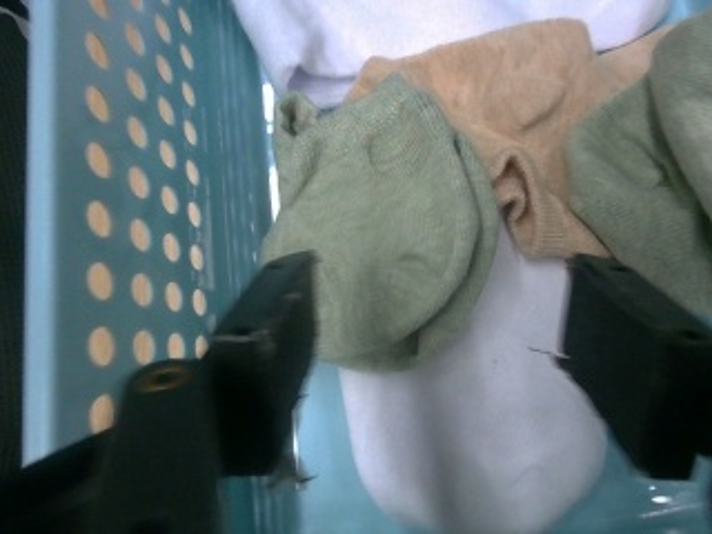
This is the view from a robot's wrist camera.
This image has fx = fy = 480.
Q: Give a pixel on the tan sock, and its distance along the optical axis in cm. Answer "none" if you can't see it.
A: (528, 105), 15 centimeters
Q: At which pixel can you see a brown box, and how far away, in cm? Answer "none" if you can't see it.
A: none
Q: Where in the image can you see a green sock? Answer "none" if you can't see it.
A: (390, 234)
Q: quick check: the spot at (72, 403) or the spot at (430, 455) closer to cam?
A: the spot at (72, 403)
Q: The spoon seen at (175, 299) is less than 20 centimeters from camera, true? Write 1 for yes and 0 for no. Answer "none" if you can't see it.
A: none
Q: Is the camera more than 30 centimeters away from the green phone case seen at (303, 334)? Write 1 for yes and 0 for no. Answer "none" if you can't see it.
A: none
Q: From this vantage point, how far off is the white sock seen at (468, 426)? A rough figure will do. Answer "none" if you can't see it.
A: about 14 centimeters
